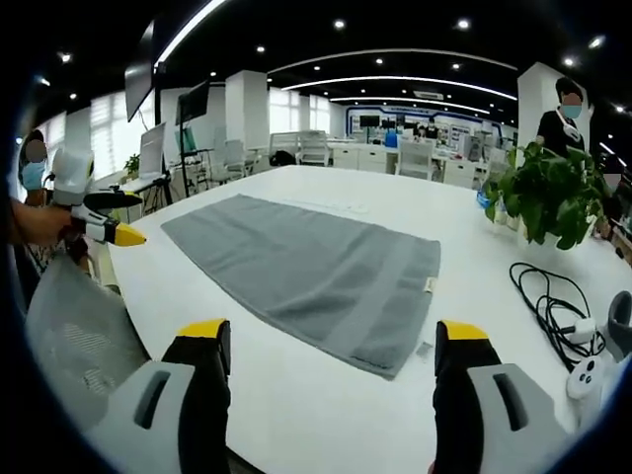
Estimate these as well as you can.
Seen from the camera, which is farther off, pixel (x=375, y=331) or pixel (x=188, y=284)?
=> Pixel (x=188, y=284).
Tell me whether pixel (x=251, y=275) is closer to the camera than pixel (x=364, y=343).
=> No.
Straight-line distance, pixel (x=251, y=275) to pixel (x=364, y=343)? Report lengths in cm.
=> 21.7 centimetres.
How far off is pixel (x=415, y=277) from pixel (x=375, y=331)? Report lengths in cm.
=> 13.3 centimetres.
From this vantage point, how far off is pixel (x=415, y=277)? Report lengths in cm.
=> 32.5 centimetres.
